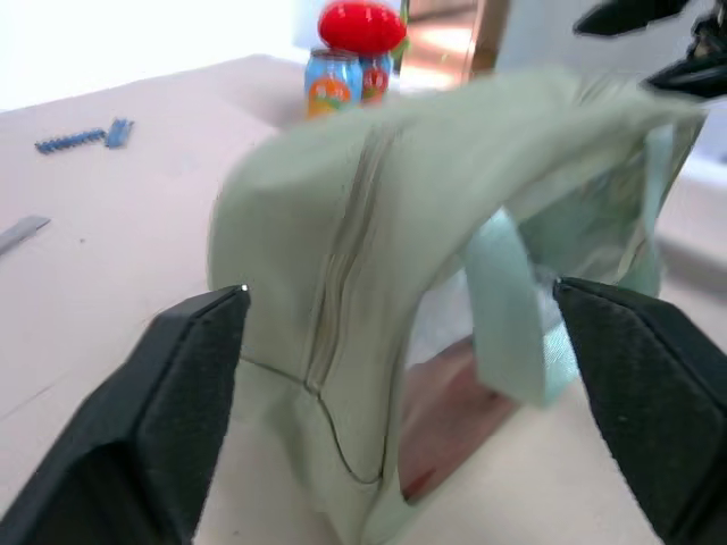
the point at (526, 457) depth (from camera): 22 centimetres.
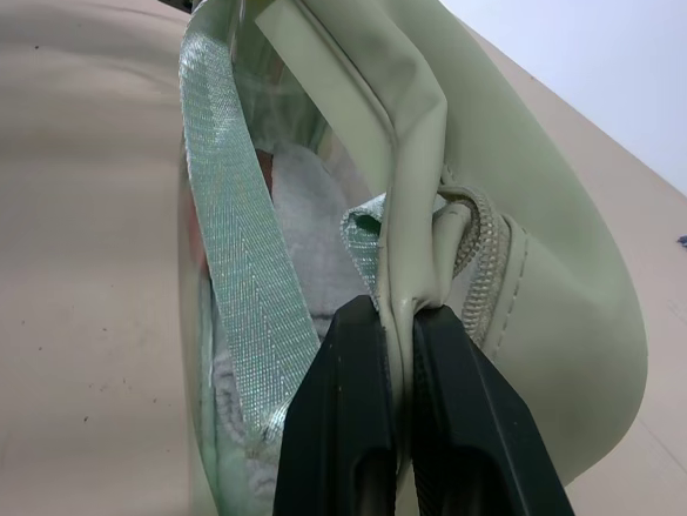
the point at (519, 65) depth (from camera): 68 centimetres.
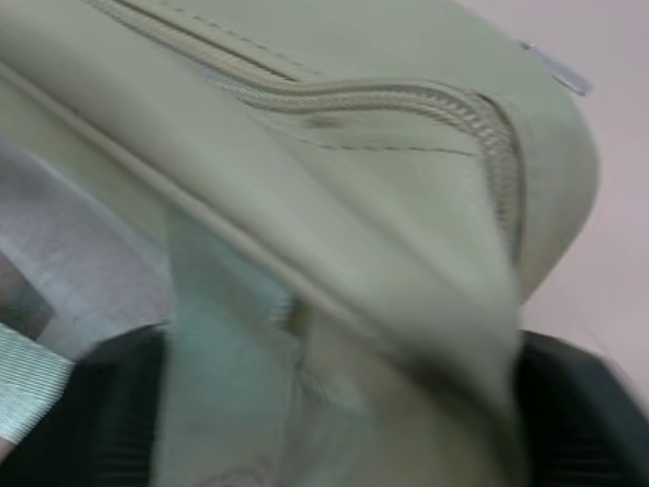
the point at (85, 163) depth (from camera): 8 centimetres.
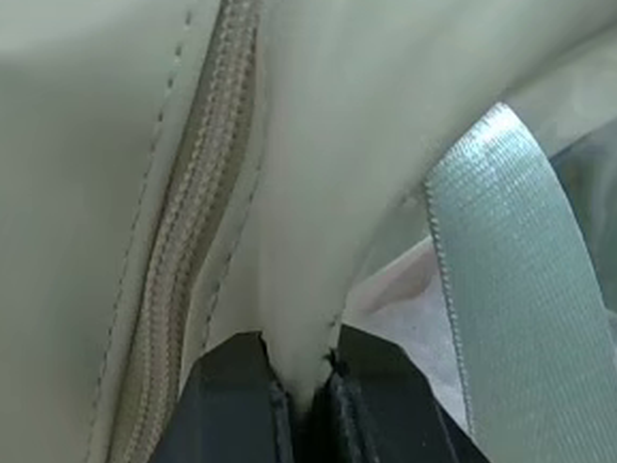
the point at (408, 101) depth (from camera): 9 centimetres.
